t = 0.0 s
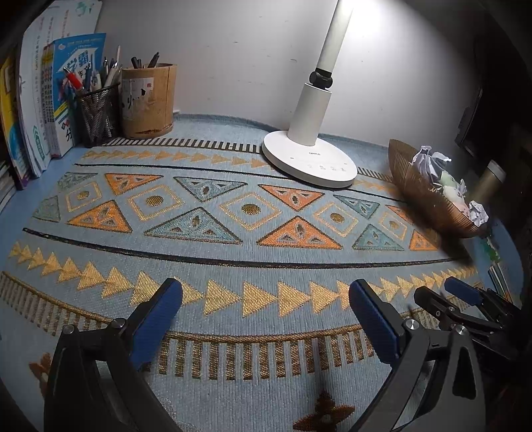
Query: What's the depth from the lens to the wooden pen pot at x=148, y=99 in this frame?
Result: Depth: 22.9 cm.
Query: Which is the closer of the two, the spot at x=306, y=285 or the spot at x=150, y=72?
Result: Should be the spot at x=306, y=285.
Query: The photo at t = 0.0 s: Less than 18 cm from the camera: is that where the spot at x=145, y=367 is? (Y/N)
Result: Y
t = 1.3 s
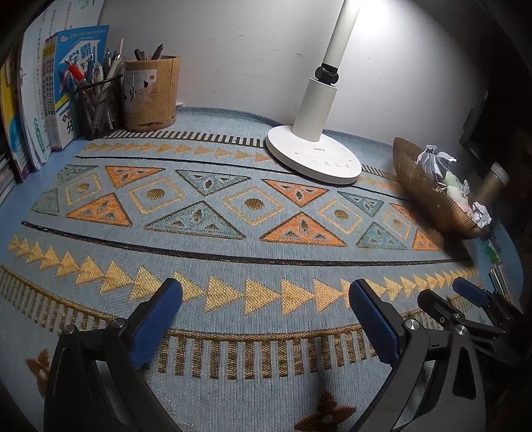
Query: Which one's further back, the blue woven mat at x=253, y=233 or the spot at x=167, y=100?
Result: Looks like the spot at x=167, y=100.
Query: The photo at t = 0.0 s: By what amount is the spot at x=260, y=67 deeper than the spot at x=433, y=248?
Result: The spot at x=260, y=67 is farther by 5.2 cm.
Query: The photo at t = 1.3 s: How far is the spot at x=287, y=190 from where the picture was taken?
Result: Its depth is about 23.0 cm.
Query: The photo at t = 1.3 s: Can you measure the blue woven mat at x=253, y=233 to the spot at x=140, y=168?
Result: approx 15.7 cm
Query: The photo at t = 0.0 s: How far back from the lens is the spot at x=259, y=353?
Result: The spot at x=259, y=353 sits about 11.2 cm away.
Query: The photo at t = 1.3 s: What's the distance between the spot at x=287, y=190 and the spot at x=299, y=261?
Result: I'd say 9.3 cm.
